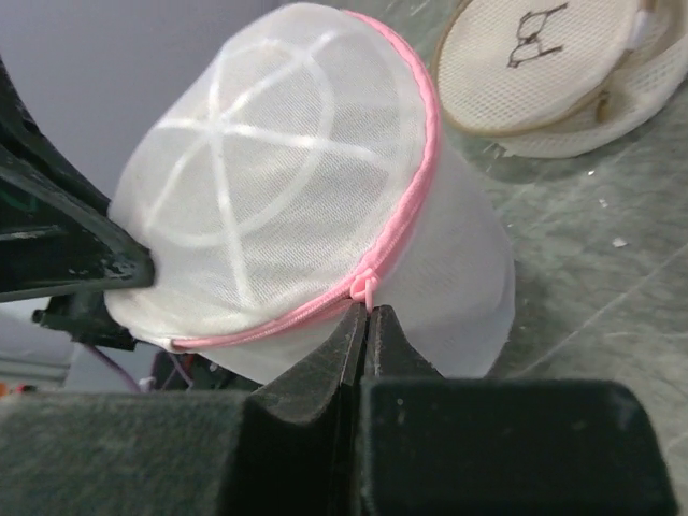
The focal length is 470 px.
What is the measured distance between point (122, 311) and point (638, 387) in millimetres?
258

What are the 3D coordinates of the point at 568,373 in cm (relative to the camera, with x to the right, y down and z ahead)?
(13.4, 6.9, 26.7)

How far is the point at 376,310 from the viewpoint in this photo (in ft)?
0.439

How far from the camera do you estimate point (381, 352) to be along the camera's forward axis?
0.323ft

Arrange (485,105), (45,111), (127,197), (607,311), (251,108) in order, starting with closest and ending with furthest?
(251,108) < (127,197) < (607,311) < (485,105) < (45,111)

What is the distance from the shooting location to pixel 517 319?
29.9 centimetres

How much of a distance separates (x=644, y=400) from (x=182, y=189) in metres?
0.251

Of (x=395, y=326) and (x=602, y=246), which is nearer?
(x=395, y=326)

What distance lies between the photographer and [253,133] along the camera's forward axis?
170mm

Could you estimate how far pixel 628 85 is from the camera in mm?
280

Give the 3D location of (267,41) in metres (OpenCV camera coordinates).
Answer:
(-0.030, -0.084, 0.184)

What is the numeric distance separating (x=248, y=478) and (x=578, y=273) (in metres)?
0.291

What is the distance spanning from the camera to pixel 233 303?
0.163 metres

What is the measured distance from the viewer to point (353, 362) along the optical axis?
9.6 centimetres

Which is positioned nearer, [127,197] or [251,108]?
[251,108]

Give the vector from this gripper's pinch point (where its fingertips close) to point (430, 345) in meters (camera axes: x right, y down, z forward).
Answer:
(0.025, 0.017, 0.036)

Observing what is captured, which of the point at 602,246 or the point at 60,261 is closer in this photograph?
the point at 60,261

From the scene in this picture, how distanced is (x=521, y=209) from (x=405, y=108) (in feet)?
0.637

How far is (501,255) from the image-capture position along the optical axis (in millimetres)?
216

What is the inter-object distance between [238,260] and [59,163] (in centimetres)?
9.4

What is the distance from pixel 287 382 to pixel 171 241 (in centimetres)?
11.4

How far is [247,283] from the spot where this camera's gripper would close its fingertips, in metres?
0.044

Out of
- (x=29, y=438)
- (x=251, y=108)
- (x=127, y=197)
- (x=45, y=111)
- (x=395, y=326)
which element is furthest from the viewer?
(x=45, y=111)

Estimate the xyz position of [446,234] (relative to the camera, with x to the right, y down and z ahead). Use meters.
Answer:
(0.039, -0.009, 0.174)

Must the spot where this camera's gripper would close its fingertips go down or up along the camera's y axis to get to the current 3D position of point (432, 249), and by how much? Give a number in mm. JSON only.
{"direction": "up", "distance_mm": 21}

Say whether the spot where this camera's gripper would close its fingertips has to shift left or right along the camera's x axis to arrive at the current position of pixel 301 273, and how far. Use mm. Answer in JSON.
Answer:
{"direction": "left", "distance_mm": 23}

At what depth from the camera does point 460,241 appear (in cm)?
18.2
